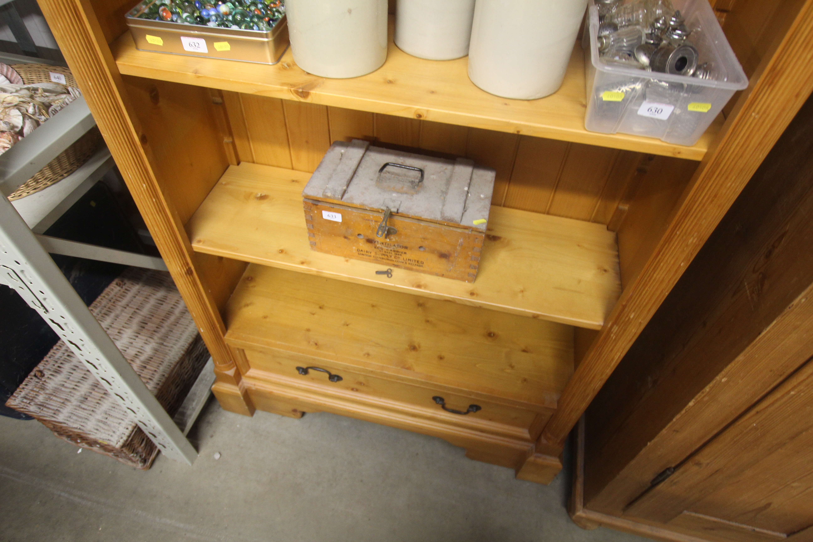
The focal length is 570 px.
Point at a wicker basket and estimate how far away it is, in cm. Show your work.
Position in the image: (147, 352)
Edges: (61, 436), (180, 295)
Size in pixels = √((180 − 61)² + (436 − 295)²) = 185 px
Physical size ≈ 44.8 cm
Depth = focal length × physical size ÷ size in pixels = 570 × 44.8 ÷ 185 = 138.0 cm
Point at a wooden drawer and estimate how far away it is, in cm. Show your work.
Position in the image: (391, 393)
Edges: (245, 359), (540, 427)
Size in pixels = √((540 − 245)² + (427 − 359)²) = 303 px
Physical size ≈ 69.7 cm
Depth = focal length × physical size ÷ size in pixels = 570 × 69.7 ÷ 303 = 131.1 cm
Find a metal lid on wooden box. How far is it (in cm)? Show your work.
Position in the image: (403, 184)
Edges: (314, 171), (489, 197)
Size in pixels = √((489 − 314)² + (197 − 171)²) = 177 px
Physical size ≈ 31.0 cm
Depth = focal length × physical size ÷ size in pixels = 570 × 31.0 ÷ 177 = 99.8 cm
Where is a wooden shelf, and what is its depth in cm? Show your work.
Position in the image: (405, 92)
Edges: (112, 48), (717, 131)
Size in pixels = √((717 − 112)² + (131 − 48)²) = 611 px
Physical size ≈ 84.5 cm
Depth = focal length × physical size ÷ size in pixels = 570 × 84.5 ÷ 611 = 78.8 cm
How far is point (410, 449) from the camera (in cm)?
146.4
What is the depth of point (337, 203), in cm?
96.8
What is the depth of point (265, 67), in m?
0.820
